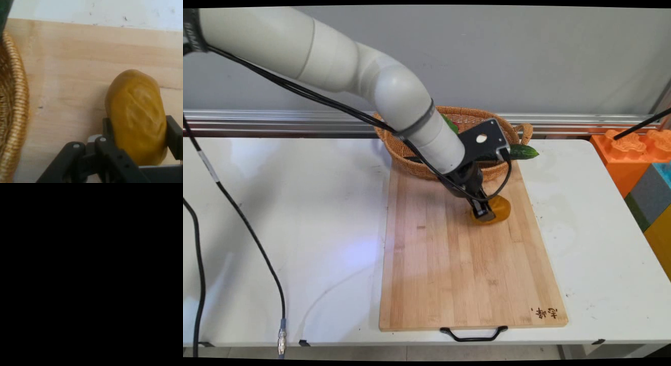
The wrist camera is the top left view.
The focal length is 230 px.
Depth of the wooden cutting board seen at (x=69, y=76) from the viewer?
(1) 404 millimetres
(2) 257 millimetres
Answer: 2
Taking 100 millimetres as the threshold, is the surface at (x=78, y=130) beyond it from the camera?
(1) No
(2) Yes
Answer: 2
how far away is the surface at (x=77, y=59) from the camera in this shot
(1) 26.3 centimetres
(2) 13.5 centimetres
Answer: 1
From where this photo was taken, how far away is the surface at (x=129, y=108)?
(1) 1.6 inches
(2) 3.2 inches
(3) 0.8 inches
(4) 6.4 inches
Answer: 4
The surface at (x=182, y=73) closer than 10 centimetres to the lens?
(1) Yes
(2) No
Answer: 2
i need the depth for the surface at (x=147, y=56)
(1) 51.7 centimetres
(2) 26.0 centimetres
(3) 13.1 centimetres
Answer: 2
